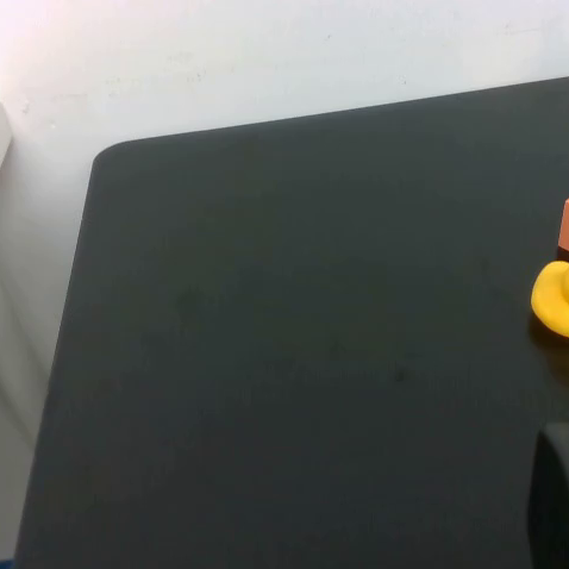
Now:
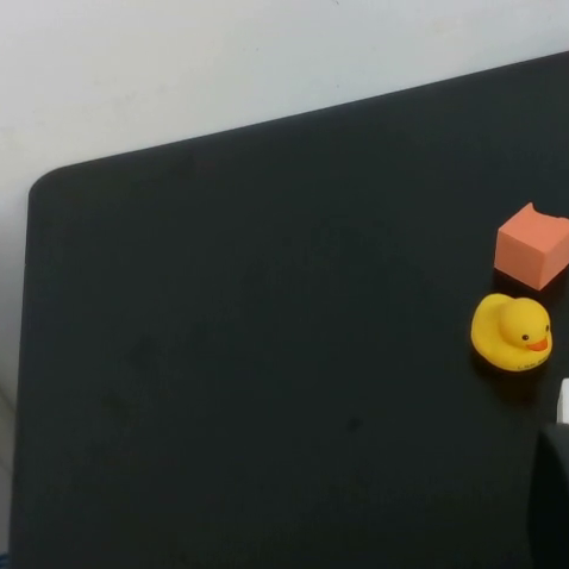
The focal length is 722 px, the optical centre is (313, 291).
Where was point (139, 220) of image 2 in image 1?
[198, 187]
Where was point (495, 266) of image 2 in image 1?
[561, 243]
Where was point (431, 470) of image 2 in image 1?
[482, 424]
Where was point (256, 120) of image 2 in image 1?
[321, 110]
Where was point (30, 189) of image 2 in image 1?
[94, 159]
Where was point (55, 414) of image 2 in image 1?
[95, 346]
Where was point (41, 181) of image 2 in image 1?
[106, 152]
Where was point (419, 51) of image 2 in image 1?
[490, 52]
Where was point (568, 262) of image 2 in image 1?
out of view
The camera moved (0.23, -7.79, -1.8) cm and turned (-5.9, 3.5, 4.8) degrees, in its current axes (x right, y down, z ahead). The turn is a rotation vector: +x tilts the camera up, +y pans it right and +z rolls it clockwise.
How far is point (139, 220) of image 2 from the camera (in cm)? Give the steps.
In image 1: (198, 187)
Lens distortion: small
Without the rotation = (198, 187) rotated by (5.9, -3.5, -4.8) degrees = (138, 120)
Disparity in y = 120 - 220 = -100 px
Pixels from centre = 120 - 291 = -171 px
Depth = (focal length * move down - pixels from centre * move ahead) / disparity = (722 * (-7.79) - (-171) * (-1.8)) / (-100) = (-5624.38 - 307.8) / (-100) = -5932.18 / (-100) = 59.3 cm
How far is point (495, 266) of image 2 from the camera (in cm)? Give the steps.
In image 1: (561, 243)
Lens distortion: small
Without the rotation = (561, 243) rotated by (5.9, -3.5, -4.8) degrees = (508, 150)
Disparity in y = 150 - 266 = -116 px
Pixels from centre = 150 - 291 = -141 px
Depth = (focal length * move down - pixels from centre * move ahead) / disparity = (722 * (-7.79) - (-141) * (-1.8)) / (-116) = (-5624.38 - 253.8) / (-116) = -5878.18 / (-116) = 50.7 cm
